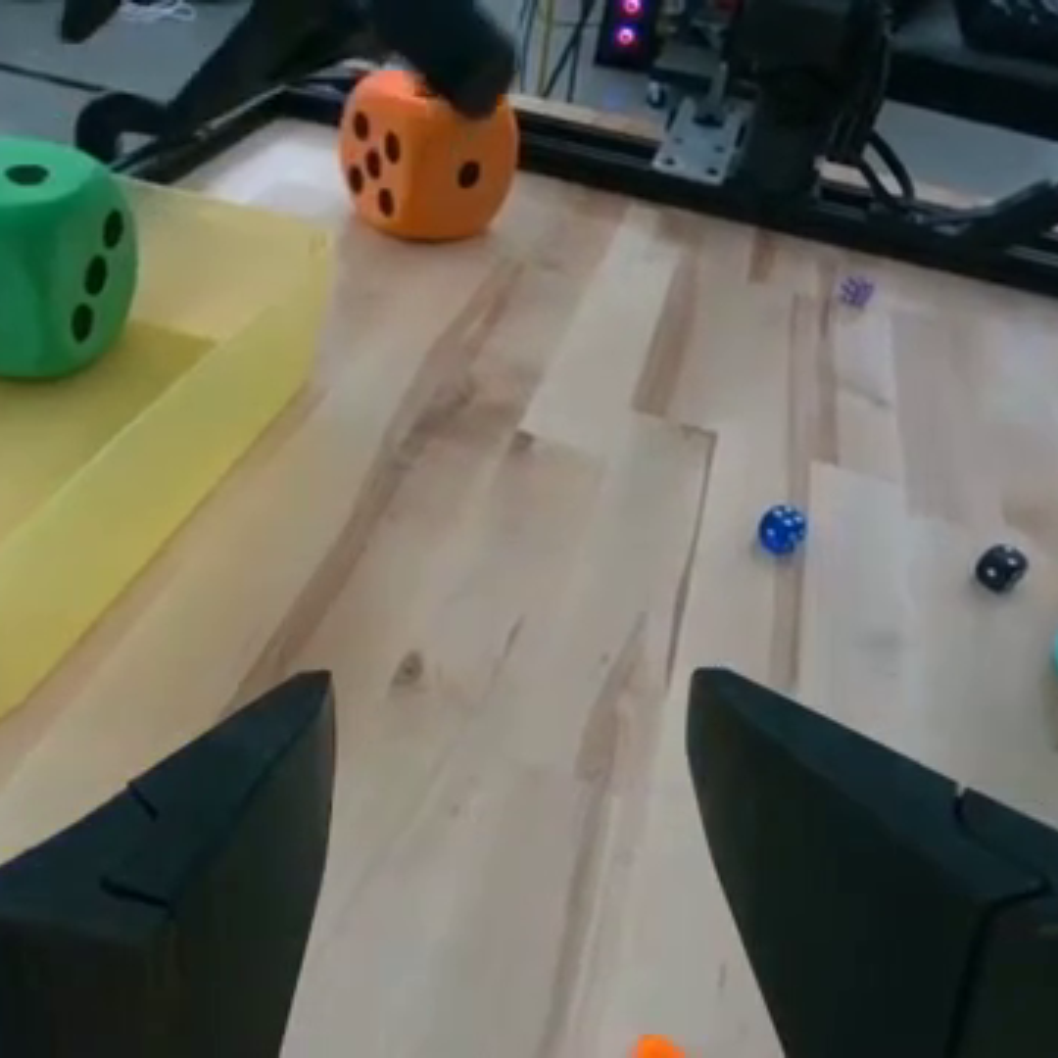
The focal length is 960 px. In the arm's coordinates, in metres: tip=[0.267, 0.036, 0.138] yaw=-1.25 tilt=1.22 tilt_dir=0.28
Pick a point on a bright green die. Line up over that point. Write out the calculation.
Bright green die: pixel (4, 216)
Where the gripper would land: below the picture
Offset right in the picture ≈ -0.170 m
Offset up in the picture ≈ 0.287 m
Picture right, in the arm's axes = (cos(yaw), sin(yaw)) = (cos(-1.25), sin(-1.25)) = (0.315, -0.949)
Picture up, in the arm's axes = (-sin(yaw), cos(yaw)) = (0.949, 0.315)
Move = offset right × picture right + offset up × picture up = -0.170 × (0.315, -0.949) + 0.287 × (0.949, 0.315) = (0.219, 0.252) m
Target = tip + move = (0.267, 0.036) + (0.219, 0.252) = (0.486, 0.288) m
Length of the move = √(0.219² + 0.252²) = 0.334 m
Lined up already (within 0.02 m)? 0.334 ≥ 0.02, so no
